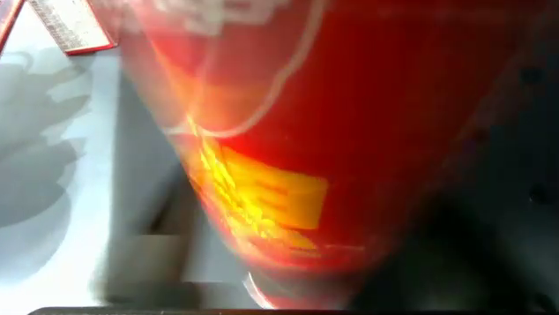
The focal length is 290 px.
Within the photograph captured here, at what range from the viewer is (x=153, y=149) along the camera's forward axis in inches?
8.72

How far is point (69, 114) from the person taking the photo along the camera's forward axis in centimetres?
24.4

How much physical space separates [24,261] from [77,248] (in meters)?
0.03

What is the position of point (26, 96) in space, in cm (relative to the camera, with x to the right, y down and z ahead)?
(-23.2, -5.6, 25.8)

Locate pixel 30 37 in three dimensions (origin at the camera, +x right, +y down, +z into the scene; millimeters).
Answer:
(-275, -132, 312)

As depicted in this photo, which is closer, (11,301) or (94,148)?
(11,301)

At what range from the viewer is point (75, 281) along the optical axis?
16.7 cm

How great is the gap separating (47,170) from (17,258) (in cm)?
6.5

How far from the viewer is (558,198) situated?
3.12 inches

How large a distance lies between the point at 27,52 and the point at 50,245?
0.23 m

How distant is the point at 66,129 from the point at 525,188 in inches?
11.55

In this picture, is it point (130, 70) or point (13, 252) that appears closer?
point (13, 252)

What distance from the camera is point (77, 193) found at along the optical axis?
0.20 meters

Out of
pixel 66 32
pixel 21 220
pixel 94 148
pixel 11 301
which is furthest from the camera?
pixel 66 32

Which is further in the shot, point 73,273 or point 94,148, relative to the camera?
point 94,148

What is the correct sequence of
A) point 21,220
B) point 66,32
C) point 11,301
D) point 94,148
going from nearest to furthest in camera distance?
1. point 11,301
2. point 21,220
3. point 94,148
4. point 66,32

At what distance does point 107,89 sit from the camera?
0.858 feet

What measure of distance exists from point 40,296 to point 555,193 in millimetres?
240

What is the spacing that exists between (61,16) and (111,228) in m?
0.21

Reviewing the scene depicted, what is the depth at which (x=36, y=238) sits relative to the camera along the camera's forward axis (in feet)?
0.60

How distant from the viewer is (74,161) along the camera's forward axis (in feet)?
0.71

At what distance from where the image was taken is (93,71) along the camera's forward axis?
0.28 meters

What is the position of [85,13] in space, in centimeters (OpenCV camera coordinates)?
(-18.0, -13.3, 26.1)
